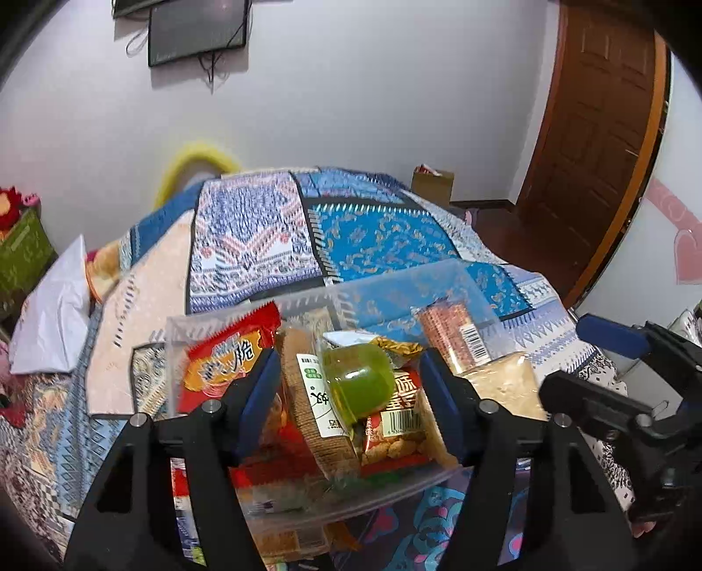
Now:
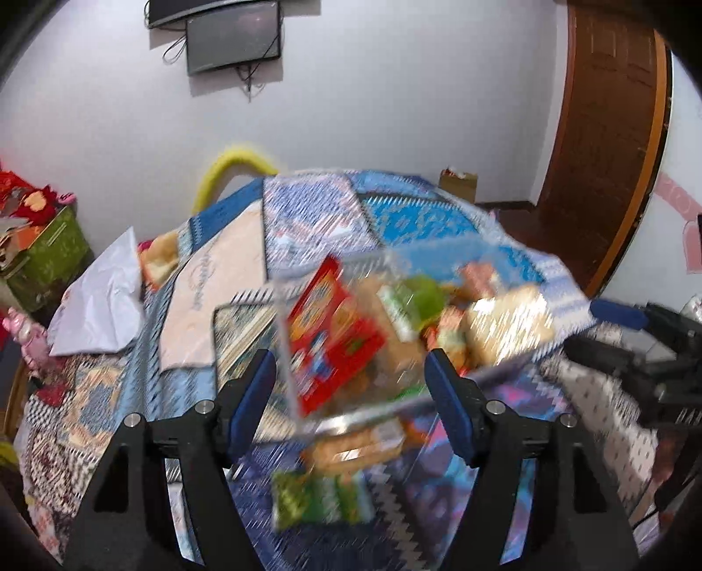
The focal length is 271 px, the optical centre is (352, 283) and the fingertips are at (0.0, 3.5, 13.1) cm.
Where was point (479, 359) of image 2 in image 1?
[434, 452]
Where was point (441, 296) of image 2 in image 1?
[389, 365]
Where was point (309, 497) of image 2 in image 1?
out of view
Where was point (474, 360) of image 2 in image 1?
[428, 452]
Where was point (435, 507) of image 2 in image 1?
out of view
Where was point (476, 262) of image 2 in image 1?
[445, 302]
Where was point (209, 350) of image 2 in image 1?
[128, 396]
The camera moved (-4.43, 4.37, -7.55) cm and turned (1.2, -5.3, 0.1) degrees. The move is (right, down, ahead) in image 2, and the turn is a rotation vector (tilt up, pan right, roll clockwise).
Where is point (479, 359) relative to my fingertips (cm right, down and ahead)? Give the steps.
In image 1: (434, 452)
Lens distortion: too large to triangulate
Depth by eye ≈ 20.4 cm
Right of the camera ≈ 10.7 cm
Down from the camera ≈ 6.4 cm
Offset = (right, down, depth) - fingertips = (10.7, 6.4, 20.4) - (0.0, 3.5, 13.1) = (10.7, 2.9, 7.3) cm
Is that point where the fingertips would close? no
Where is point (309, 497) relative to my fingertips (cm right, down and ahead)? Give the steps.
In image 1: out of view, so can't triangulate
Depth by eye ≈ 16.1 cm
Right of the camera ≈ -3.3 cm
Down from the camera ≈ 16.8 cm
Offset = (right, down, depth) - fingertips = (-3.3, 16.8, 16.1) - (0.0, 3.5, 13.1) = (-3.3, 13.3, 3.0) cm
Is that point where the fingertips would close? no
